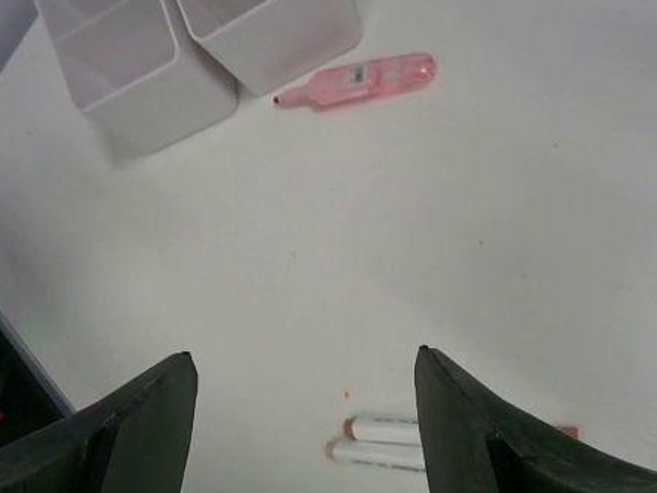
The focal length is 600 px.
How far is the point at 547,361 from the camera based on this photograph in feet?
0.99

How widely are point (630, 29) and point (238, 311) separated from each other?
0.29m

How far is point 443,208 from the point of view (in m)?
0.35

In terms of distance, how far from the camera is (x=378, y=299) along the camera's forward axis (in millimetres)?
354

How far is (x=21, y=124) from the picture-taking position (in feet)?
1.88

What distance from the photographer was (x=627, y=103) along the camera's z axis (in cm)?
32.7

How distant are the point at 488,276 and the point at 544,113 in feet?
0.33

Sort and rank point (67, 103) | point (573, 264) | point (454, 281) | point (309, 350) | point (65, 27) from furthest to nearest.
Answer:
point (67, 103) → point (65, 27) → point (309, 350) → point (454, 281) → point (573, 264)

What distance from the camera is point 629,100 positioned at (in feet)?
1.07

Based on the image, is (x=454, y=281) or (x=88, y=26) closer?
(x=454, y=281)

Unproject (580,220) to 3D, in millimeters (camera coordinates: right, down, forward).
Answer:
(134, -13, 318)

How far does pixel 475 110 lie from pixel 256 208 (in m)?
0.16

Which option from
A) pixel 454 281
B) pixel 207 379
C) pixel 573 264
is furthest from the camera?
pixel 207 379

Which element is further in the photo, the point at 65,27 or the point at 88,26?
the point at 65,27

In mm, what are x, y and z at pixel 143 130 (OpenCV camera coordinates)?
(-138, -86, 451)

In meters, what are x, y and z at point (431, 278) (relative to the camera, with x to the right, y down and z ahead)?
(0.059, 0.019, 0.344)

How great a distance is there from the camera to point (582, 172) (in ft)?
1.07

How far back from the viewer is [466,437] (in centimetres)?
9.5

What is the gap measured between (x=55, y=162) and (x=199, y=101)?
184mm

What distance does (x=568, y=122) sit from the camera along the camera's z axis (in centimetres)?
33.8

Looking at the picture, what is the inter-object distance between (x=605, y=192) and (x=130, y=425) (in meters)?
0.29

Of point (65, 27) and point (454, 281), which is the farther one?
point (65, 27)

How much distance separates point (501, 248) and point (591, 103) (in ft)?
0.31
